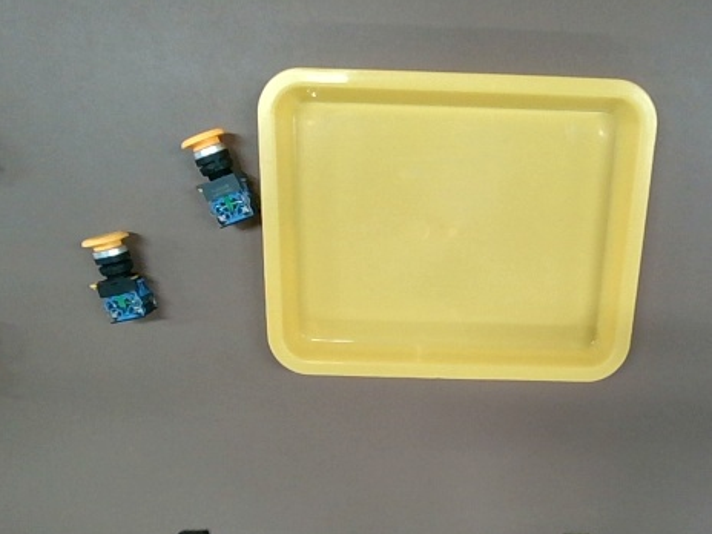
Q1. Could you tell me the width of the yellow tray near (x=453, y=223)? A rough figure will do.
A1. Approximately 33 centimeters.

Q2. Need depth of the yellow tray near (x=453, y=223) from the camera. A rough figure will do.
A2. Close to 54 centimeters.

